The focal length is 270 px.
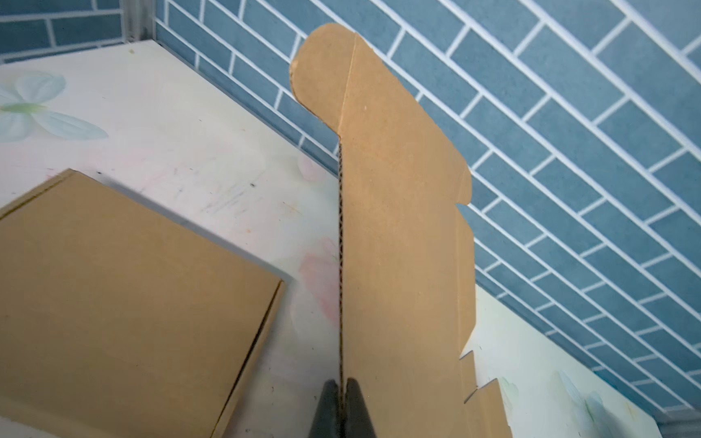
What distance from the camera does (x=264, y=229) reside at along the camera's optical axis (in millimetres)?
337

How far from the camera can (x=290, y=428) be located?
23.0 centimetres

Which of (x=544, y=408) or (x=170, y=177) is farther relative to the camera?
(x=544, y=408)

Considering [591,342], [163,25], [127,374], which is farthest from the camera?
[591,342]

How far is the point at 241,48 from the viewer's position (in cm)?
44.6

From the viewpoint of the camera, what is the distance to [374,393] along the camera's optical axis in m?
0.119

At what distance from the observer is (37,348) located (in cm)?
15.4

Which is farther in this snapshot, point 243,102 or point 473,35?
point 243,102

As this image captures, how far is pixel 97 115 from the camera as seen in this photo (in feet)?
1.030

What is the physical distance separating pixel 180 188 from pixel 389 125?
0.272 m

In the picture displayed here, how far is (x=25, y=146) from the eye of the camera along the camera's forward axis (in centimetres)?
25.6

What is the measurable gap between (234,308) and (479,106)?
0.378 meters

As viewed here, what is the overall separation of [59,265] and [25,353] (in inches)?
2.18

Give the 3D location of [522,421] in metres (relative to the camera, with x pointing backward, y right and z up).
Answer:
(-0.371, 0.234, -0.259)

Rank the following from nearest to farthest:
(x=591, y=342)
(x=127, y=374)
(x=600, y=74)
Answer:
(x=127, y=374), (x=600, y=74), (x=591, y=342)

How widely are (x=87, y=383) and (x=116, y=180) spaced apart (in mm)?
200

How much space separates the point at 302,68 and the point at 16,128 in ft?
1.120

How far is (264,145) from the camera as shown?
42.7 centimetres

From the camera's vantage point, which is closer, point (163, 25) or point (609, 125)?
point (609, 125)

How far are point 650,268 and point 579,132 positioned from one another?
23.9 centimetres

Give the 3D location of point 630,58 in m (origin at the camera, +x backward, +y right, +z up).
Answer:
(-0.317, 0.299, 0.160)

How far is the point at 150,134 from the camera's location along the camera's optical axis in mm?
336

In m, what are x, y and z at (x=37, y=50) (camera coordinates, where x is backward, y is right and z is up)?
(-0.366, -0.426, 0.215)
